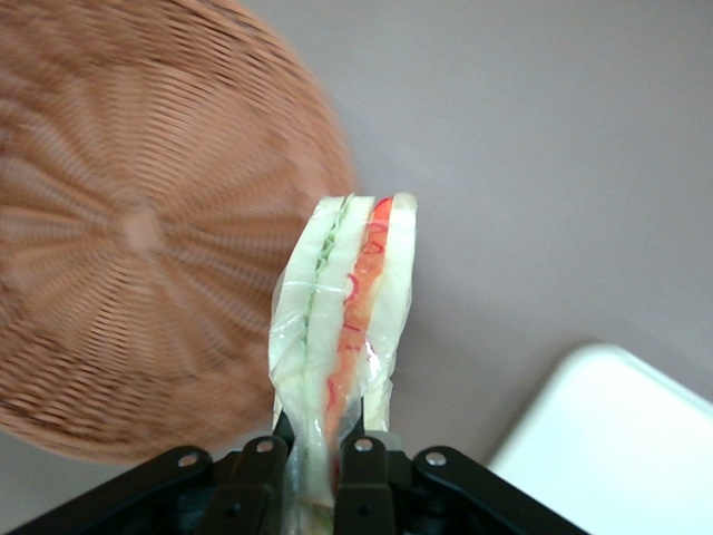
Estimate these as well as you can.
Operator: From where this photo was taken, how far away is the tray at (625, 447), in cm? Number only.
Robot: 30.9
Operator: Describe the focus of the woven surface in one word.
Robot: Blurry
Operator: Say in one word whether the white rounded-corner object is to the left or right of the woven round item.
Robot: Right
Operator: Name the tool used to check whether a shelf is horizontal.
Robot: A spirit level
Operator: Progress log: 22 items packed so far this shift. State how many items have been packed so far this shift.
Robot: 22 items
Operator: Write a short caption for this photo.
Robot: Gripper holding a wrapped sandwich
